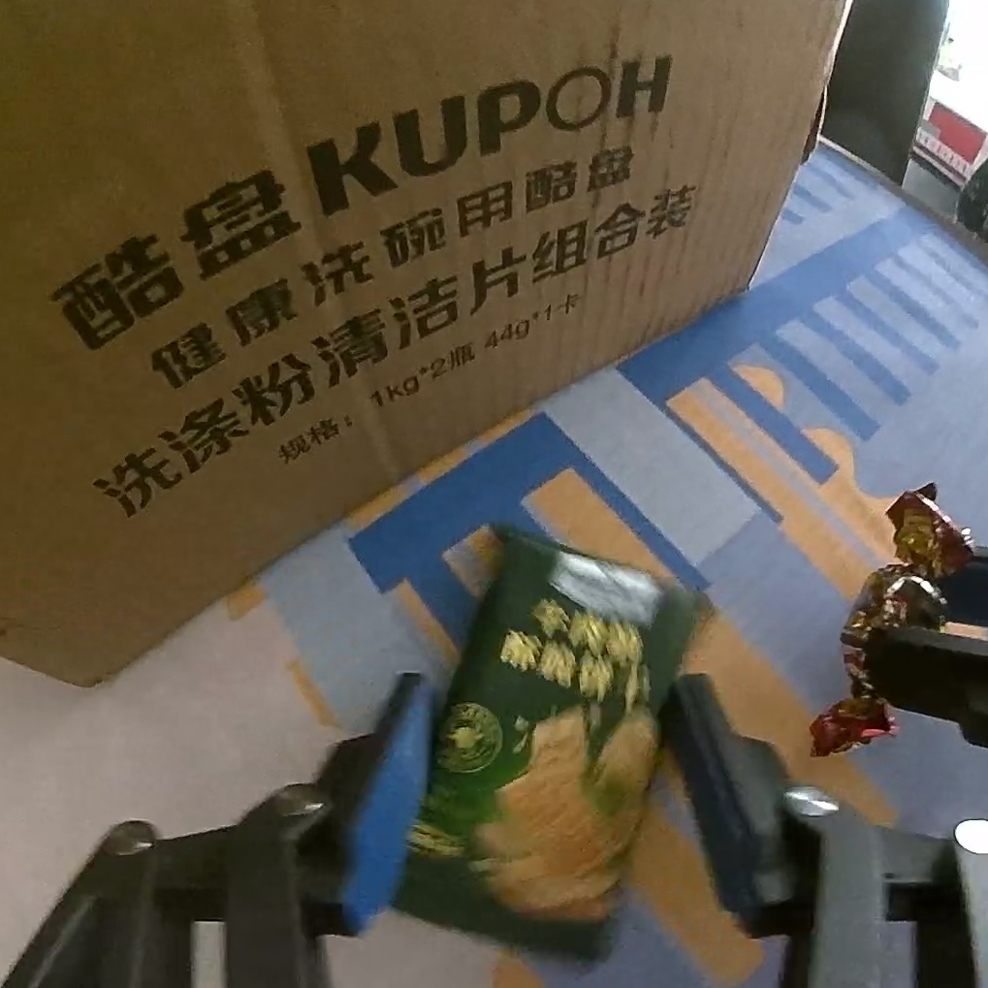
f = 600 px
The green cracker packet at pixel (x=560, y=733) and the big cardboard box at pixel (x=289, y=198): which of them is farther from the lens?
The green cracker packet.

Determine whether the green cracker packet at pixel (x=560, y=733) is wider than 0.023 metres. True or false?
True.

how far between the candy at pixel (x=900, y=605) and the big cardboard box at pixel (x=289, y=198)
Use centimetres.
13 centimetres.

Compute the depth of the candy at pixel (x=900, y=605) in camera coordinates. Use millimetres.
105 millimetres.

